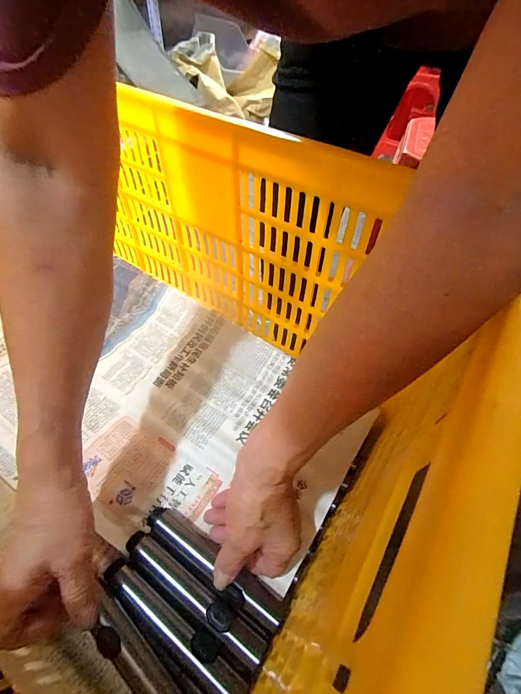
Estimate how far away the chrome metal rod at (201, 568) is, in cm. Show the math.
Endpoints: (149, 515), (279, 624)
Physical span: about 15.6 cm
Span in the image = sqrt((279 - 149)^2 + (624 - 515)^2) = 170 px
Focal length: about 330 px
Distance from the camera = focal length * physical span / span in the image = 330 * 15.6 / 170 = 30.3 cm
